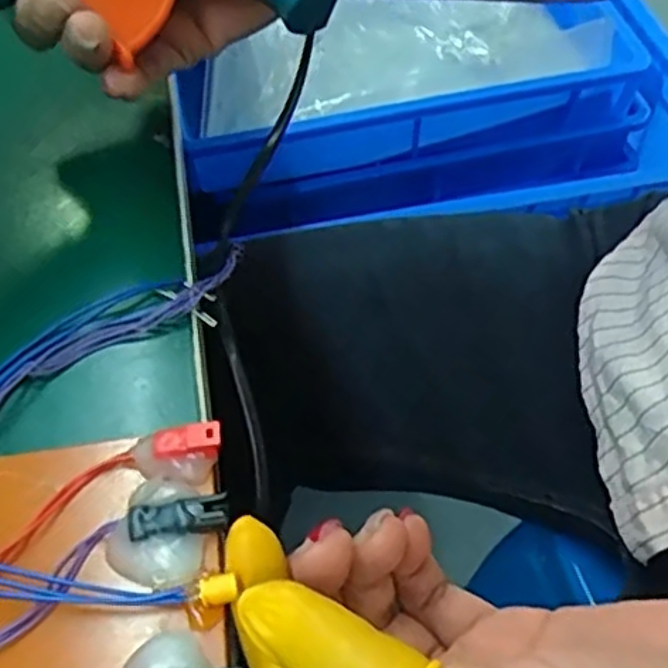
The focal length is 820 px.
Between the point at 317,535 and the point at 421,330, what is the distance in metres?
0.28

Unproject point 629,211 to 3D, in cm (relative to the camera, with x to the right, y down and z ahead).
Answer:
(17.9, -7.5, 50.1)

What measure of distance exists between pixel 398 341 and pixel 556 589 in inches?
7.70

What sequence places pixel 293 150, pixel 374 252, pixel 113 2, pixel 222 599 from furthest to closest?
pixel 293 150 > pixel 374 252 > pixel 113 2 > pixel 222 599

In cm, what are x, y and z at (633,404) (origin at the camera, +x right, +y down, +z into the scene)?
(14.2, 3.3, 39.8)

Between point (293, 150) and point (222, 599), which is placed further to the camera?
point (293, 150)

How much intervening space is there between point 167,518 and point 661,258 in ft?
1.04

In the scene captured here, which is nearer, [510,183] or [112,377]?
[112,377]

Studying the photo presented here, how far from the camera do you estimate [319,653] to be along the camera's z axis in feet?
0.63

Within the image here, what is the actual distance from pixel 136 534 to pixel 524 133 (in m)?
0.62

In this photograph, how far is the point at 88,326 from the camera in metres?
0.28

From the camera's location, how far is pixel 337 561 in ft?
0.73

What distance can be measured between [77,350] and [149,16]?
116mm

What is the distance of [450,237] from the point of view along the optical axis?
540 millimetres

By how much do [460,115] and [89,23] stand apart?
1.689ft

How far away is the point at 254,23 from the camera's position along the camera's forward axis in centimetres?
32.2

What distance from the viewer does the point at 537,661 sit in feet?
0.61

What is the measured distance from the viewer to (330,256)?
1.769ft

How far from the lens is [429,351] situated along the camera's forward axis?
0.49 metres

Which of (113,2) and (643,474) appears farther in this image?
(643,474)

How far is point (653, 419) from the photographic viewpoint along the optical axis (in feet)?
1.25

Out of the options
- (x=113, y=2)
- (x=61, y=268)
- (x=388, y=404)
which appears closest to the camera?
(x=113, y=2)

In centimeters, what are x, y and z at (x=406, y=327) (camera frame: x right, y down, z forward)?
(4.4, -0.4, 49.6)
